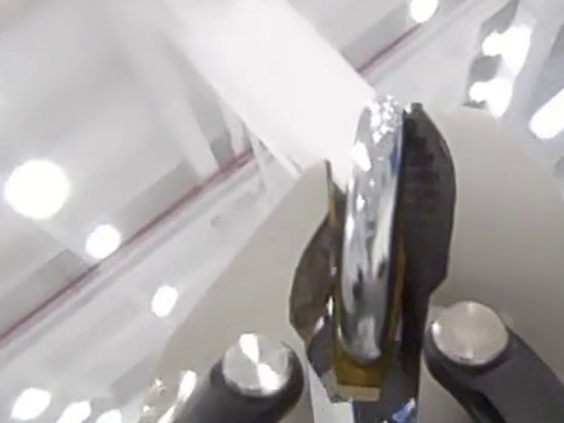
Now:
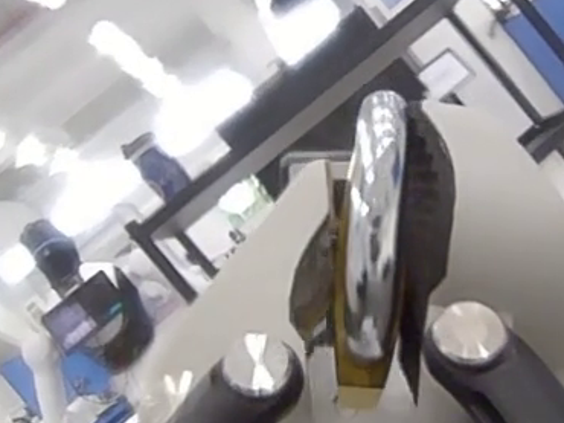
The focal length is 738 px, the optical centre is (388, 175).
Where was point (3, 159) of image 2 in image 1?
[47, 421]
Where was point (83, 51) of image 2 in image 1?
[133, 310]
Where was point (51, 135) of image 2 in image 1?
[96, 396]
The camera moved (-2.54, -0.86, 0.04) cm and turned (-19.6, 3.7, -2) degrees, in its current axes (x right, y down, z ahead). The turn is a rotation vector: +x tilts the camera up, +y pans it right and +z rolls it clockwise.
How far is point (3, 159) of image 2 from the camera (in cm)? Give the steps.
In image 1: (47, 421)
Lens distortion: small
With the camera's turn undone = (47, 421) rotated by (19.6, -3.7, 2) degrees = (2, 151)
Shift in y = 151 - 159 = -8 px, too small to triangulate
Depth: about 593.9 cm
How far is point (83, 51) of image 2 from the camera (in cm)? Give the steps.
In image 1: (133, 310)
Lens distortion: small
With the camera's turn undone = (133, 310) rotated by (19.6, -3.7, 2) degrees = (78, 45)
Shift in y = 45 - 51 = -6 px, too small to triangulate
Depth: about 558.7 cm
